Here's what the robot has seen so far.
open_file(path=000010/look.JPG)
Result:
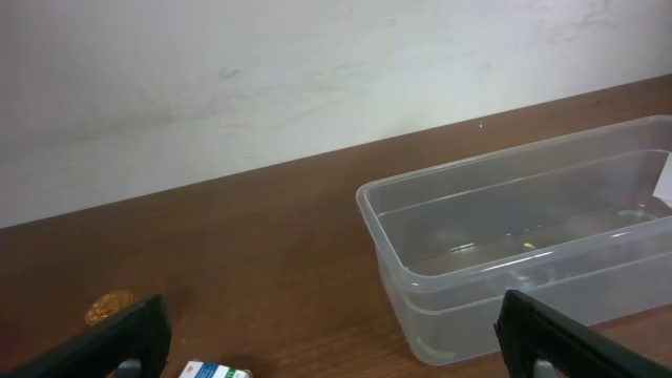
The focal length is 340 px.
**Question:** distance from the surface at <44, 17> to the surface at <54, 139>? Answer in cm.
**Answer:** 18.3 cm.

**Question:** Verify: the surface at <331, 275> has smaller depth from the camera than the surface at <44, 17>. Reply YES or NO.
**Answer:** YES.

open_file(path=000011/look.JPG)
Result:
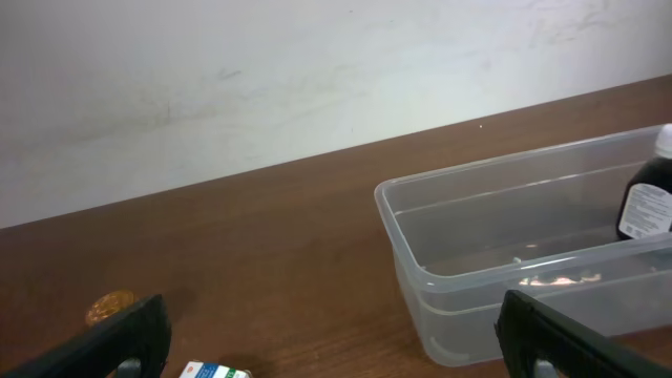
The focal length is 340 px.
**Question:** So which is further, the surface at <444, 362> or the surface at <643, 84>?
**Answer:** The surface at <643, 84>.

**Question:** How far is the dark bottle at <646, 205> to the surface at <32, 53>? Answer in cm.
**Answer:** 76.7 cm.

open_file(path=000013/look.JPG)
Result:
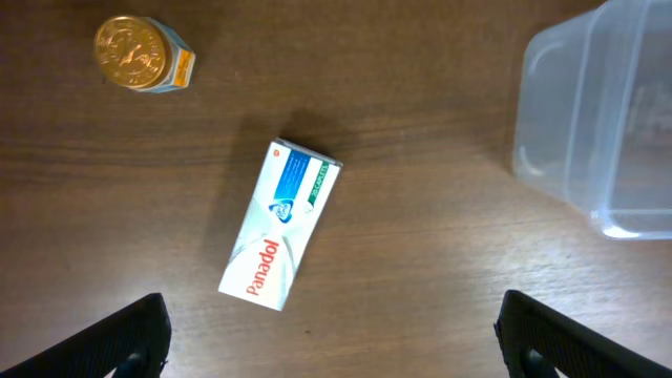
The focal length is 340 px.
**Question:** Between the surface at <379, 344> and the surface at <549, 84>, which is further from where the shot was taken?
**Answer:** The surface at <379, 344>.

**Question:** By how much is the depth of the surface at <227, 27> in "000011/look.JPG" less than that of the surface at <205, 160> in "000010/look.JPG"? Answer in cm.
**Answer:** 8.7 cm.

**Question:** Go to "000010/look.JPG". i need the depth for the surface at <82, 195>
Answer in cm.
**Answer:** 60.0 cm.

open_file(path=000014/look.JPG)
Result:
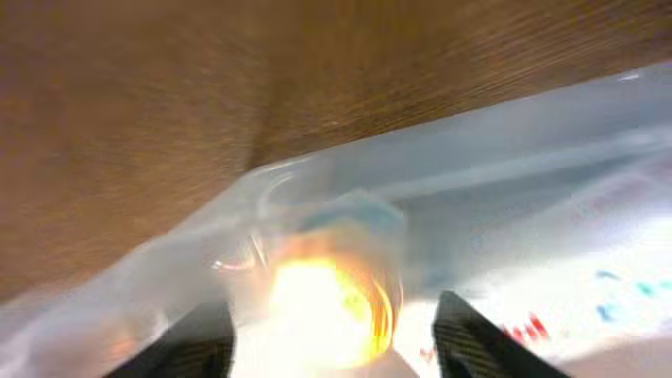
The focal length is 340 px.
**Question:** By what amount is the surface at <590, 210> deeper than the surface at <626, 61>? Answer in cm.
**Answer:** 2.1 cm.

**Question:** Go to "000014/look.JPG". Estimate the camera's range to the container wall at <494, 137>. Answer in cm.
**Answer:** 12.8 cm.

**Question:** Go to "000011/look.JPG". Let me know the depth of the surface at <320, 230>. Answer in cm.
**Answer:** 43.3 cm.

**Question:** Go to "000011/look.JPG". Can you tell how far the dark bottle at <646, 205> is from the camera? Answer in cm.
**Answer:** 28.3 cm.

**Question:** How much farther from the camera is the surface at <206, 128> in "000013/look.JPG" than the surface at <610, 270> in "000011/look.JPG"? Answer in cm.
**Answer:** 4.6 cm.

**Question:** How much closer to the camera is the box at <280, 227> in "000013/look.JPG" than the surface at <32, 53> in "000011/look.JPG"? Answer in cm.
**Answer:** 25.3 cm.

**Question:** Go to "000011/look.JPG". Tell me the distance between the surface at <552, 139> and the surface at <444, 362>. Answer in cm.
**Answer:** 47.0 cm.

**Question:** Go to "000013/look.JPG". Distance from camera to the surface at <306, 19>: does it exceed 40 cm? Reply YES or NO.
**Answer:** NO.

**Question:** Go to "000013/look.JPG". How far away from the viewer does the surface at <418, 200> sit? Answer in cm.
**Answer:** 27.3 cm.

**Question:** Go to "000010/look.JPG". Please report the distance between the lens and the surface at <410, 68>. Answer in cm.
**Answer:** 62.4 cm.

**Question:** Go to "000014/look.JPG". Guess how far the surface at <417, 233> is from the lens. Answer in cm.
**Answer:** 14.8 cm.

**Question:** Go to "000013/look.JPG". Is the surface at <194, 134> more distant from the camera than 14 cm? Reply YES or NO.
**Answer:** YES.

